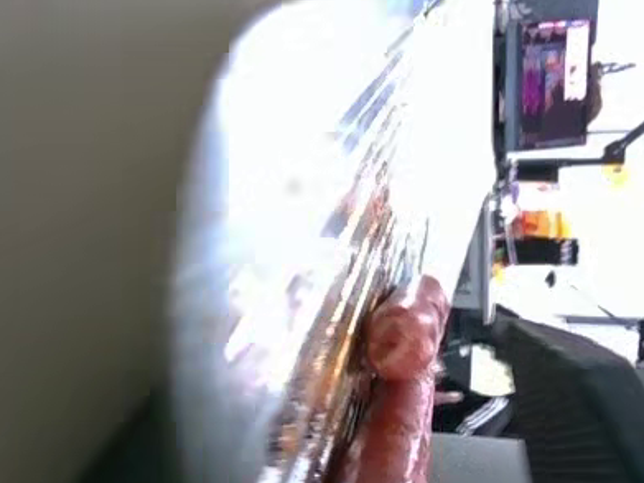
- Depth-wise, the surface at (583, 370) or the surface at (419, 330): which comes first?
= surface at (583, 370)
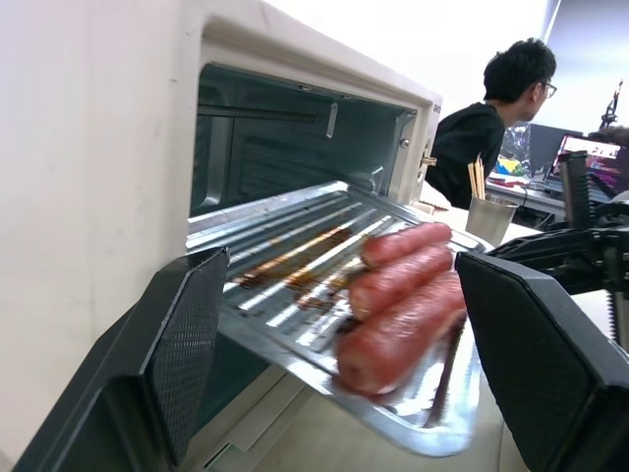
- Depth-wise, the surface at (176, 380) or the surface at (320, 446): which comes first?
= surface at (176, 380)
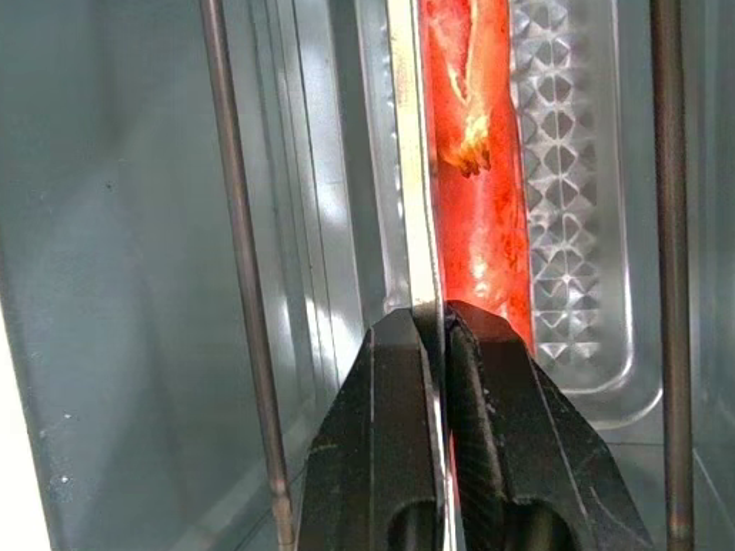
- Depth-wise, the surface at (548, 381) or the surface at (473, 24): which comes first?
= surface at (548, 381)
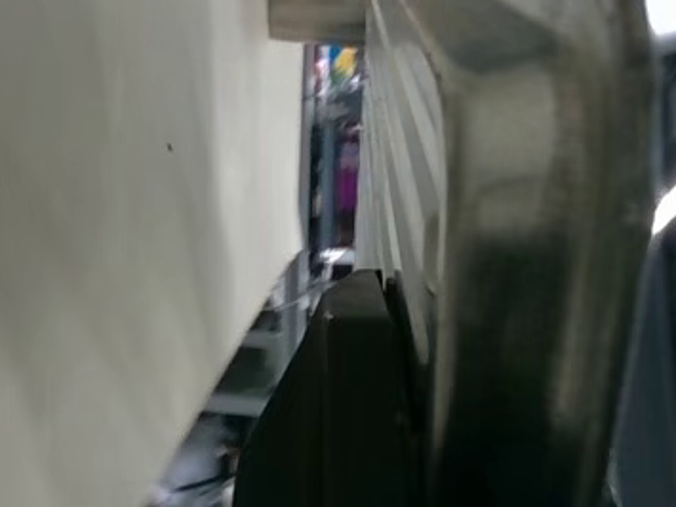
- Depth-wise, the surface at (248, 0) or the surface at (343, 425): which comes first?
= surface at (343, 425)
